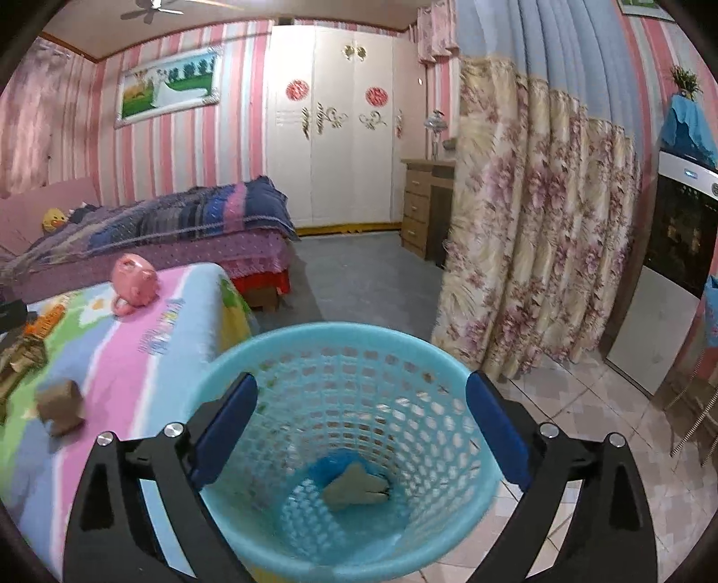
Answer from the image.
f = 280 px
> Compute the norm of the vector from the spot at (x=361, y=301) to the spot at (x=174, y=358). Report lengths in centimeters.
The spot at (x=361, y=301) and the spot at (x=174, y=358) are 119.9 centimeters apart.
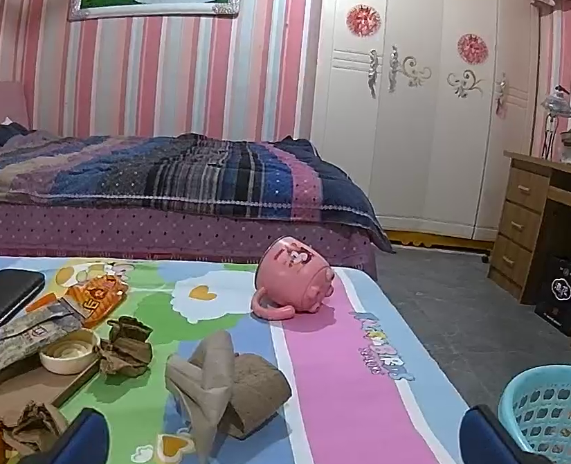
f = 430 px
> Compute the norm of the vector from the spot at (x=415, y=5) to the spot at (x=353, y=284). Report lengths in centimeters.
The spot at (x=415, y=5) and the spot at (x=353, y=284) are 249.7 centimeters apart.
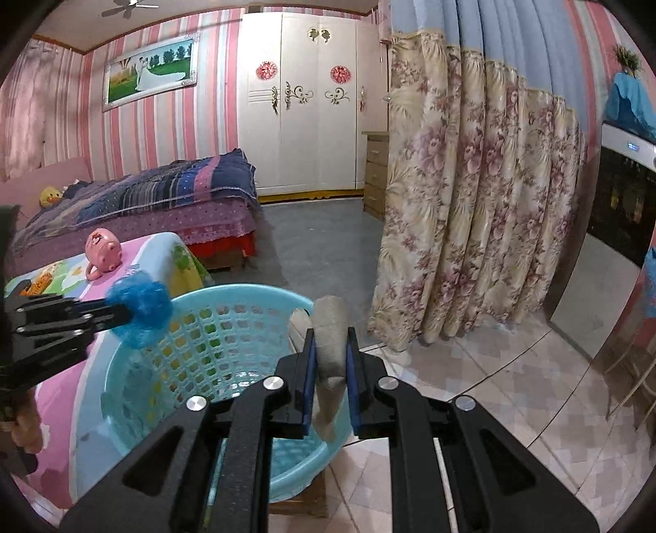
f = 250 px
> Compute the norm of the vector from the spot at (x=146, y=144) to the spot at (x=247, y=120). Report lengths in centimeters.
The spot at (x=146, y=144) and the spot at (x=247, y=120) are 144.1 centimeters apart.
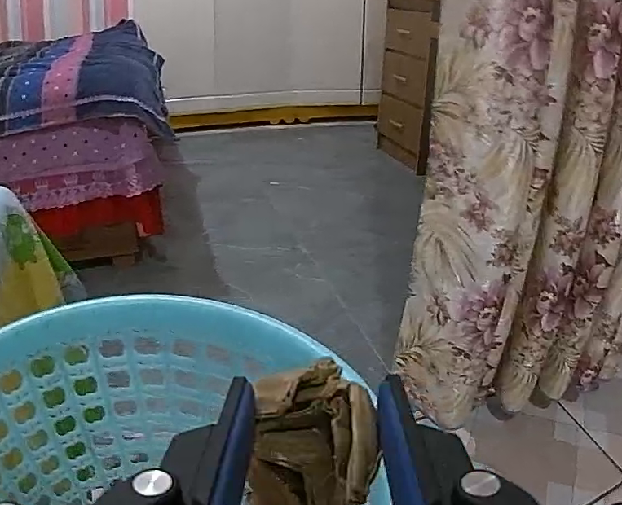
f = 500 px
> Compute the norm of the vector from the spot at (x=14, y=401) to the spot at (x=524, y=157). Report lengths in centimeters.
The spot at (x=14, y=401) and the spot at (x=524, y=157) are 55.9 centimeters apart.
